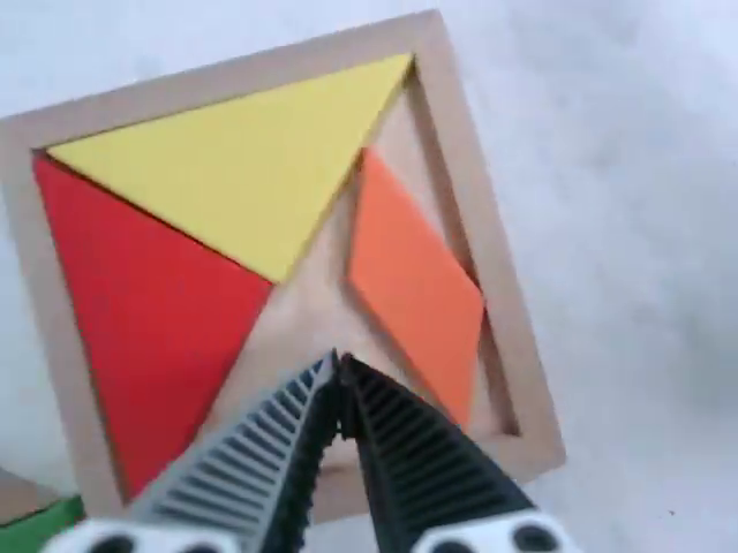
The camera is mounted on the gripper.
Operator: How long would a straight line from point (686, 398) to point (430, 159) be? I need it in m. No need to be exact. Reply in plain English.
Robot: Point (686, 398) and point (430, 159) are 0.09m apart.
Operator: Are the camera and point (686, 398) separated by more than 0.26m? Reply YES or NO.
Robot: NO.
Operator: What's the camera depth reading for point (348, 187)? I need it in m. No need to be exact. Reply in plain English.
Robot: The depth of point (348, 187) is 0.14m.
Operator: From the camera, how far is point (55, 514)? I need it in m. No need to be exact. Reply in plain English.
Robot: The range from the camera to point (55, 514) is 0.13m.
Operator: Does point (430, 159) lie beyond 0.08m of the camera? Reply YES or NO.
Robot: YES.
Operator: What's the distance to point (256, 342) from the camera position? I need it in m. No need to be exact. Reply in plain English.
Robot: Point (256, 342) appears at a camera distance of 0.14m.
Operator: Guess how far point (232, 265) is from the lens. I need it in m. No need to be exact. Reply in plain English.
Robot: The range from the camera to point (232, 265) is 0.13m.
